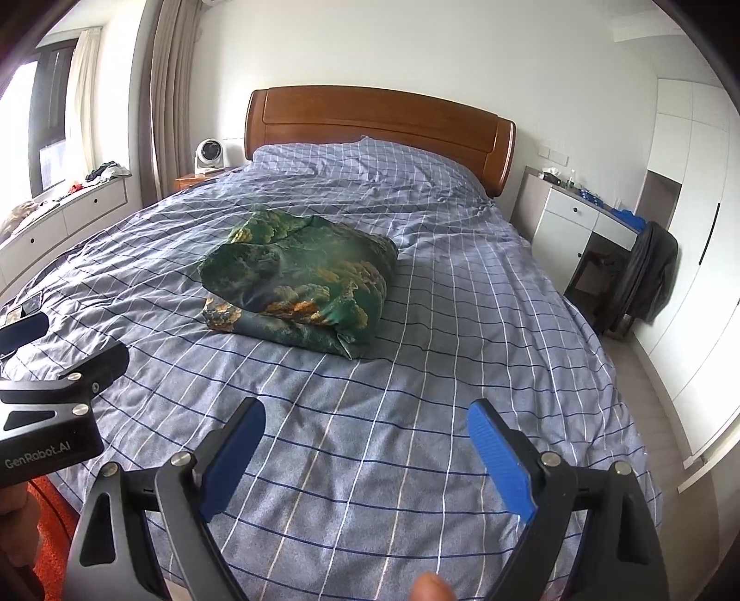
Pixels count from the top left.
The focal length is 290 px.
Question: How far away does the spot at <334, 335> sit from the point where this was shot?
A. 39 centimetres B. 78 centimetres
Answer: A

Question: What's the depth of the spot at <221, 115> in this frame?
A. 73 centimetres B. 107 centimetres C. 159 centimetres D. 235 centimetres
Answer: C

Question: Where along the depth axis is the spot at <171, 138>, counting from the camera?
A. 151 centimetres B. 277 centimetres
Answer: A

Question: Out of the spot at <345, 498> and the spot at <355, 220>, which is closer in?
A. the spot at <345, 498> B. the spot at <355, 220>
Answer: A

